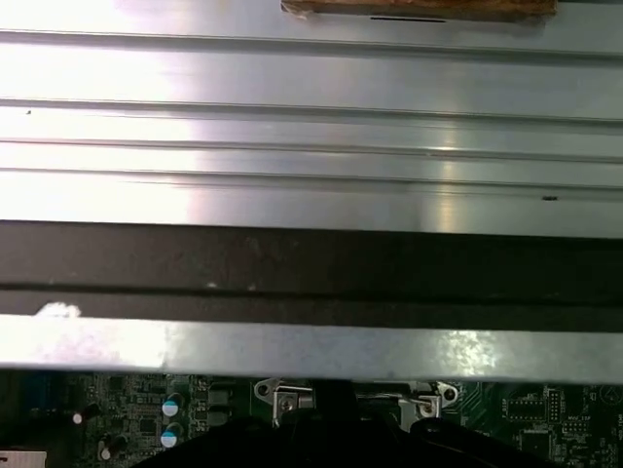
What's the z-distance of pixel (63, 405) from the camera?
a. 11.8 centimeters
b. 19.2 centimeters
b

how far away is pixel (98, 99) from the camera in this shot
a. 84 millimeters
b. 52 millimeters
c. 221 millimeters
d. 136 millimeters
c

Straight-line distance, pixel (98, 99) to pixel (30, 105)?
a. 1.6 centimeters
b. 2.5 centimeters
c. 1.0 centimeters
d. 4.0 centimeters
d

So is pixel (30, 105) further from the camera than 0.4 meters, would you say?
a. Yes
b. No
b

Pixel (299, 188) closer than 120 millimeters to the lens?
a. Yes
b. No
b

